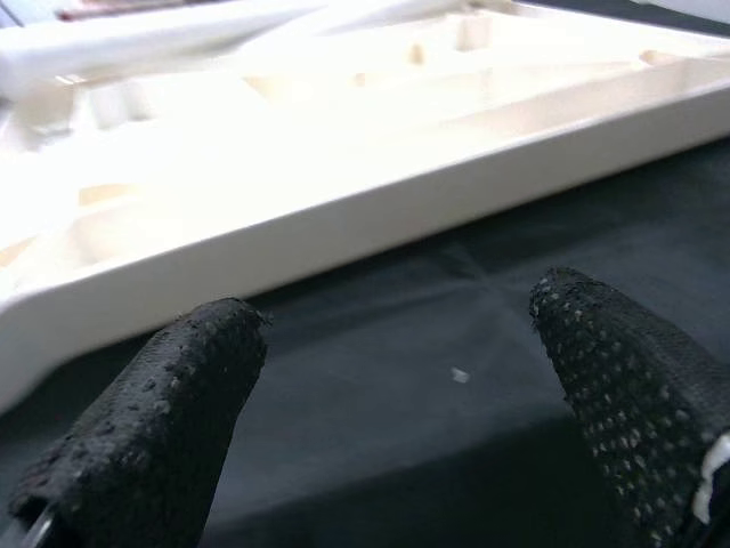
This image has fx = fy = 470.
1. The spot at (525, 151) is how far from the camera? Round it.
Approximately 18cm.
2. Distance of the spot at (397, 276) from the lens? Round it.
Maybe 18cm.
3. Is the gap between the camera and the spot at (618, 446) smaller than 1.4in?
no
